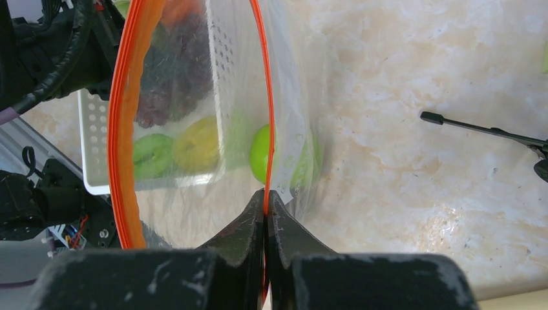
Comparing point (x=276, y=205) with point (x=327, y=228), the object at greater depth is point (x=327, y=228).
